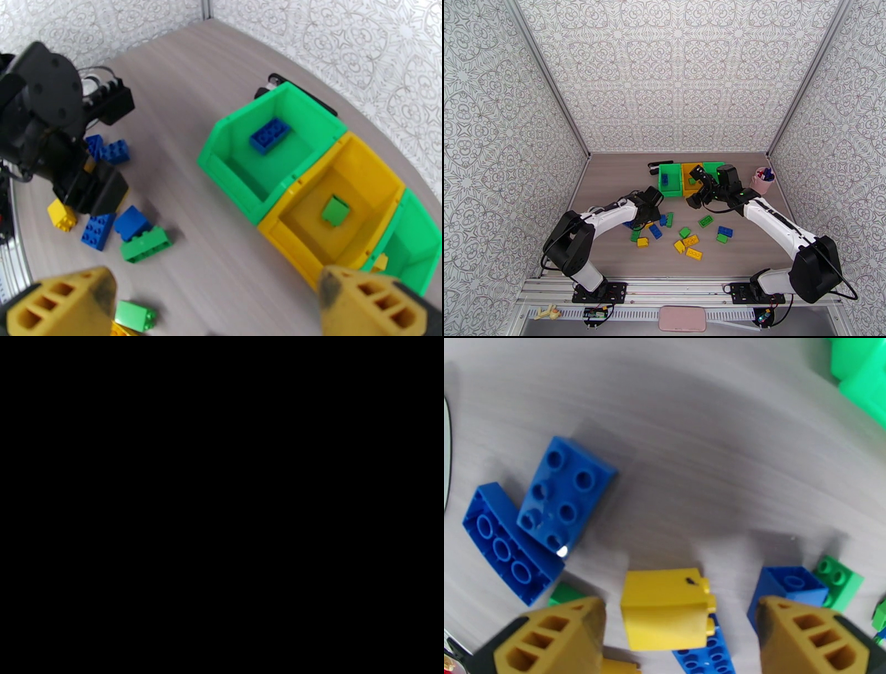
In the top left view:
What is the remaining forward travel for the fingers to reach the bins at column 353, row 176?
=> Approx. 21.1 centimeters.
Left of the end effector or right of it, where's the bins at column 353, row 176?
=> Right.
